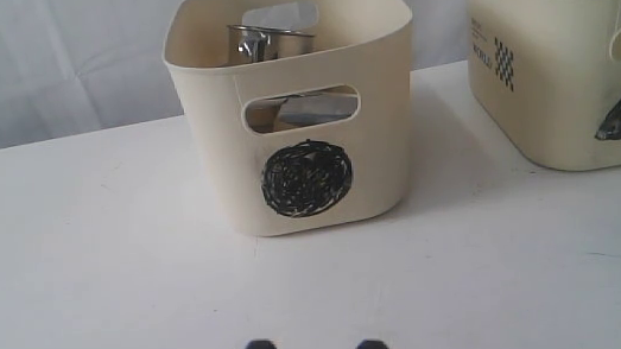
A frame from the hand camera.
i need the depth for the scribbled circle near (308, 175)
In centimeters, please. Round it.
43 centimeters or so.
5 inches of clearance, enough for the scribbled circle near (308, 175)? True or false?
True
